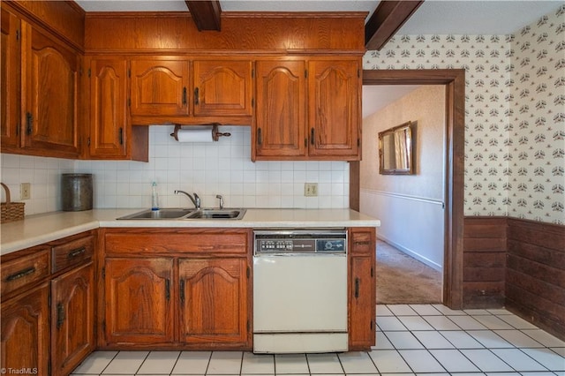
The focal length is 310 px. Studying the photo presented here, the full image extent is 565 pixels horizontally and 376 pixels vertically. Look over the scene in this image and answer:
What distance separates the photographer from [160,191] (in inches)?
100

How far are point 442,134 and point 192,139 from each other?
2918 mm

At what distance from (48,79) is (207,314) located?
1.74 metres

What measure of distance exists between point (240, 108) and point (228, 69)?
288mm

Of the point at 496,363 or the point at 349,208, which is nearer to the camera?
the point at 496,363

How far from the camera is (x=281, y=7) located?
84.7 inches

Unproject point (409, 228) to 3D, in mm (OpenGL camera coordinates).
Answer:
(1874, -594, -4574)

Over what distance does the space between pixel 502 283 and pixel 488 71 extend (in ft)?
6.09

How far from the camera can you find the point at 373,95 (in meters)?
4.56

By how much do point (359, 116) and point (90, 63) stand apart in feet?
6.43

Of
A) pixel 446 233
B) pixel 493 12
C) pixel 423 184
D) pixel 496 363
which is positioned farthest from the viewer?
pixel 423 184

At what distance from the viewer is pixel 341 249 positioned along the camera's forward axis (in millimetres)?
1936

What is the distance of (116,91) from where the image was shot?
2.21 meters

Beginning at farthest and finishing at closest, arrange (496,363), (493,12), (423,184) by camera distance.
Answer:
(423,184)
(493,12)
(496,363)

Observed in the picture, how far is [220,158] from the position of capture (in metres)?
2.54

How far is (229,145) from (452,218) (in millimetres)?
2024

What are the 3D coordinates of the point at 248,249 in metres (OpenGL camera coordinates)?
(-0.21, -0.38, -1.94)

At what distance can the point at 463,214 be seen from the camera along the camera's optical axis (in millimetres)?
2686

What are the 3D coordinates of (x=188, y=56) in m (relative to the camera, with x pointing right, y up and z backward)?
(-0.67, 0.94, -2.20)

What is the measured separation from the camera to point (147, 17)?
219 cm

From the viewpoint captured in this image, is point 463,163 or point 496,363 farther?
point 463,163

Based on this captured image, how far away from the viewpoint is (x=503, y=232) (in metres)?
2.68

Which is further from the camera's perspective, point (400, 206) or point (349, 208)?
point (400, 206)
